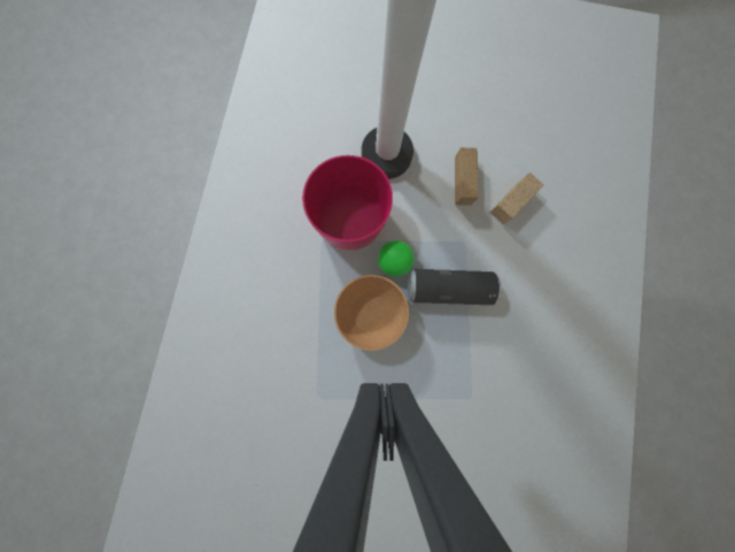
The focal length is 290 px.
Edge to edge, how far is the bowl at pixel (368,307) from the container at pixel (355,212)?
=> 47 millimeters
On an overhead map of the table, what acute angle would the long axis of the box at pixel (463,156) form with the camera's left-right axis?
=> 88°
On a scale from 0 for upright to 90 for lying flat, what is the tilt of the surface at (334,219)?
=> 90°
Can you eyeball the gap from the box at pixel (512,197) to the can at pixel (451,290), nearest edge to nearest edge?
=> 93 millimeters
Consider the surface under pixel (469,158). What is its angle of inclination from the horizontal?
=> 0°
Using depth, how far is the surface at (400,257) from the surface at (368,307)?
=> 100 millimeters
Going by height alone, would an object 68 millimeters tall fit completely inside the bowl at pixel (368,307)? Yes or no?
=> no
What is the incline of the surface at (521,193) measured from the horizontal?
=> 1°
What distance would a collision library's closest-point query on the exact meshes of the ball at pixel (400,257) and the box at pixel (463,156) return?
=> 117 millimeters
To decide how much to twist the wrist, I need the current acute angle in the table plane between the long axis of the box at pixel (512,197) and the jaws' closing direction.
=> 45°
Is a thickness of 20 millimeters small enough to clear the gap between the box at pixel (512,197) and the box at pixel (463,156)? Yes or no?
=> yes
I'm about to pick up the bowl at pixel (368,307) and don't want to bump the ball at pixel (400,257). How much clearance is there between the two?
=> 12 millimeters
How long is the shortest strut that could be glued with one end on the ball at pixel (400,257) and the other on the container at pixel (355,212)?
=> 17 millimeters
